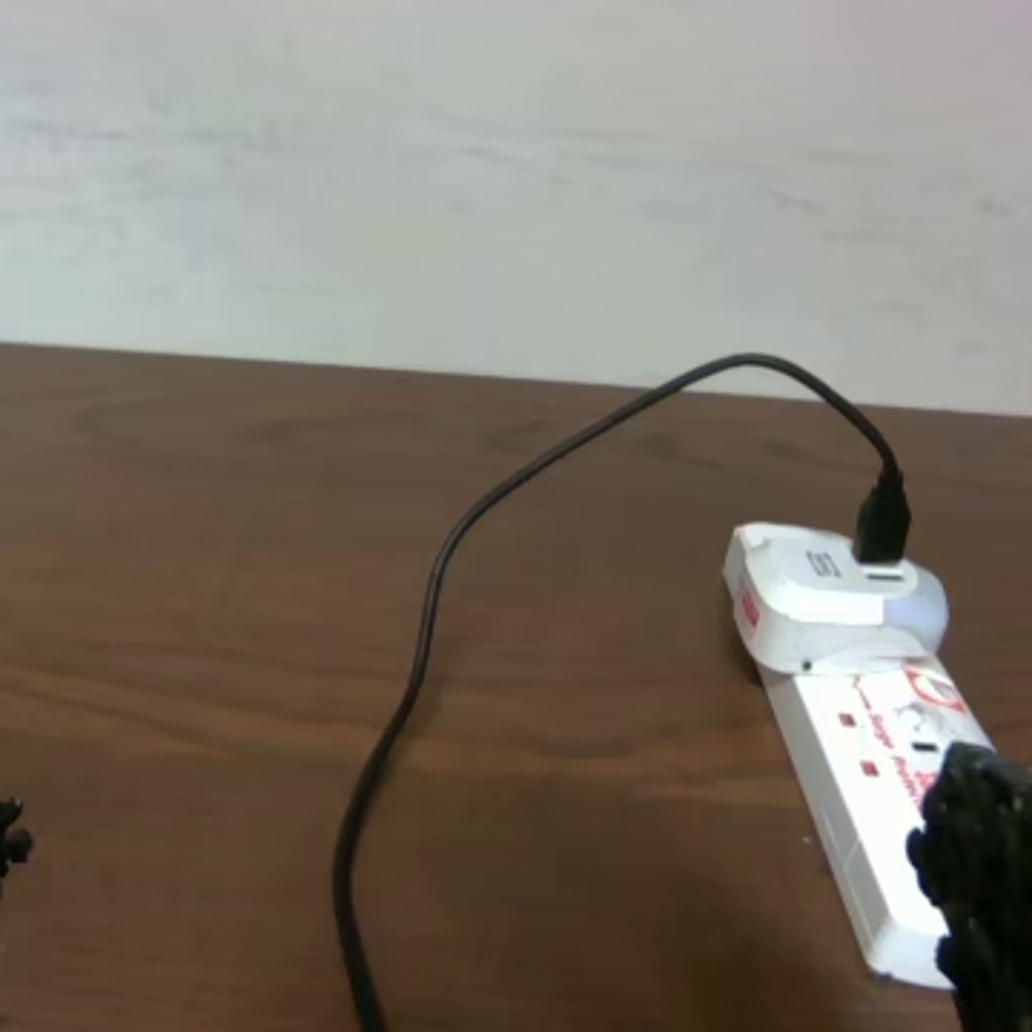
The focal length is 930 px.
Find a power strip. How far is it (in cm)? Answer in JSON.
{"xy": [838, 620], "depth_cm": 31.9}
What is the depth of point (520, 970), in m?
0.26
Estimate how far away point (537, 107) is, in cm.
53.0
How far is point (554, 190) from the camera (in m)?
0.55
